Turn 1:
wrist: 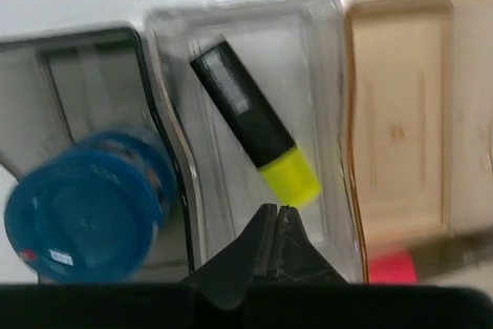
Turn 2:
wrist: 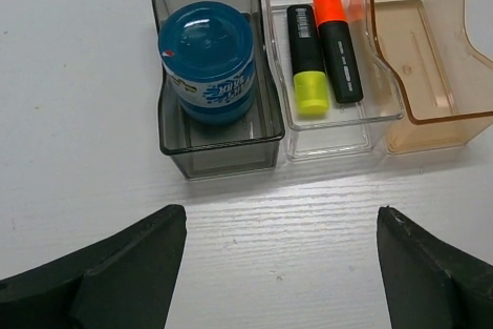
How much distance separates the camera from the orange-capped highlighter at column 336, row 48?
349 millimetres.

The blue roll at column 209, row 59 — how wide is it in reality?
61 millimetres.

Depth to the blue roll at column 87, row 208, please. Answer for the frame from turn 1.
182 millimetres.

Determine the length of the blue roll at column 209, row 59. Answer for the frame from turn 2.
89 millimetres.

